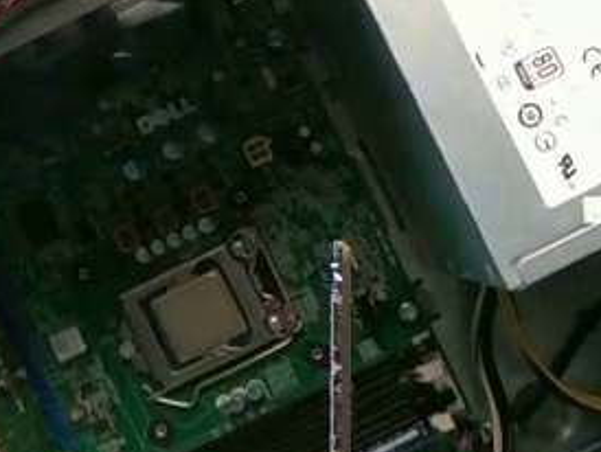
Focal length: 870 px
Determine if the motherboard at 62,308 sits right or left of the processor socket in the picture. Left
Is the processor socket narrow enough to fit between fingers with a 20cm opening? Yes
